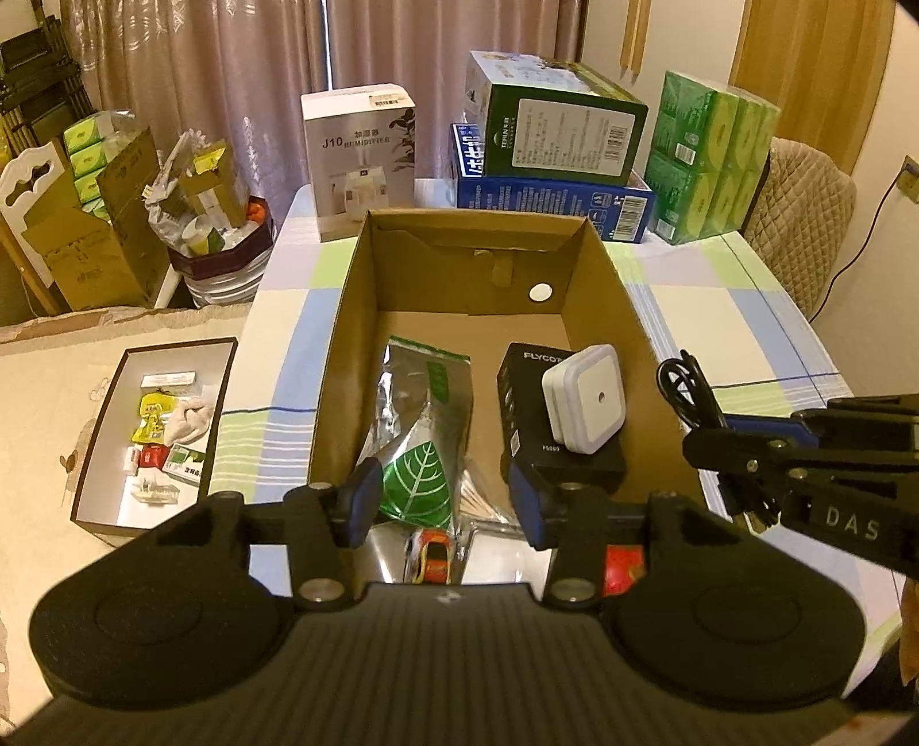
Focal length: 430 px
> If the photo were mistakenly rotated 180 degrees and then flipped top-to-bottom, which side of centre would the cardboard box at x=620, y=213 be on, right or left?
left
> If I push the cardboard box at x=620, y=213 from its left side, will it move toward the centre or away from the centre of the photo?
away from the centre
